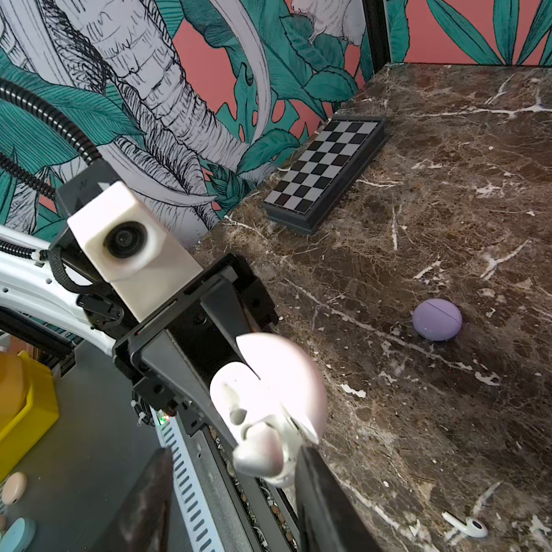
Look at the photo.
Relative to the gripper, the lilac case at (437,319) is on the right.
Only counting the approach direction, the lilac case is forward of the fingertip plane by 0.249m.
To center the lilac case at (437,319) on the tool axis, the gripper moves 0.242m to the right and 0.111m down.
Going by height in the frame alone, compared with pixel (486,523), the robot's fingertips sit higher.
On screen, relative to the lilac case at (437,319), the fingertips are lower.
